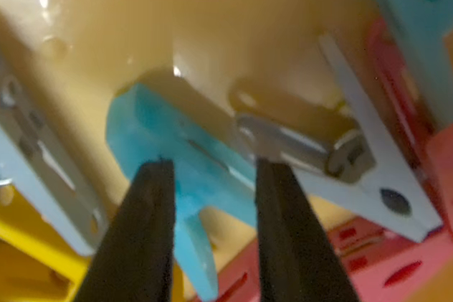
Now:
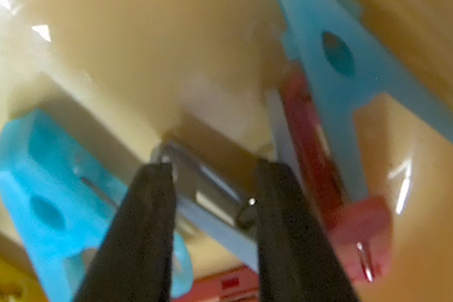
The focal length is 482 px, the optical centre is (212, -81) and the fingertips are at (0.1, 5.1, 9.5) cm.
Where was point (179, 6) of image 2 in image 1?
out of view
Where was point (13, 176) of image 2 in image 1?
[127, 147]
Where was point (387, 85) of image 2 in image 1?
out of view
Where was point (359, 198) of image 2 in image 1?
out of view
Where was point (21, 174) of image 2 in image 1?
[134, 144]
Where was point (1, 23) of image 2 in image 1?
[94, 6]
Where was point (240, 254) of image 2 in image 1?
[344, 204]
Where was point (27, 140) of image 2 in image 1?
[134, 114]
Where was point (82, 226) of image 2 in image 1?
[196, 187]
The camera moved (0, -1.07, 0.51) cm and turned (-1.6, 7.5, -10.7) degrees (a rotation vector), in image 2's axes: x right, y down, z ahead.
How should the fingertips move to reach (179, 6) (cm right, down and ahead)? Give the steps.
Same point in image 1: out of view, so can't triangulate
Estimated depth ≈ 9.5 cm
Right of the camera = (x − centre x) × depth / focal length = (179 − 212) × 9.5 / 482 = -0.7 cm
Down from the camera = (y − centre y) × depth / focal length = (6 − (-81)) × 9.5 / 482 = 1.7 cm
From the fingertips = (right, down, depth) − fingertips = (-0.7, 1.7, 9.5) − (0.1, 5.1, 9.5) = (-0.8, -3.4, 0.0) cm
Between the fingers? no
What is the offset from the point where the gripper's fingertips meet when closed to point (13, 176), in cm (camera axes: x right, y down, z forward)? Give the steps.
Same point in image 1: (127, 147)
Lens distortion: small
Without the rotation = (127, 147) rotated by (1.6, -7.5, 10.7) degrees = (21, 113)
Shift in y = 113 − 176 = -63 px
Pixels from centre = 113 − (-81) = 194 px
Depth = (focal length × move down − pixels from centre × move ahead) / shift = (482 × (-1.07) − 194 × 0.51) / (-63) = (-515.74 − 98.94) / (-63) = -614.68 / (-63) = 9.8 cm
Right of the camera ≈ -4.1 cm
Down from the camera ≈ 4.9 cm
From the fingertips = (right, down, depth) − fingertips = (-4.1, 4.9, 9.8) − (0.1, 5.1, 9.5) = (-4.2, -0.2, 0.3) cm
Between the fingers? maybe
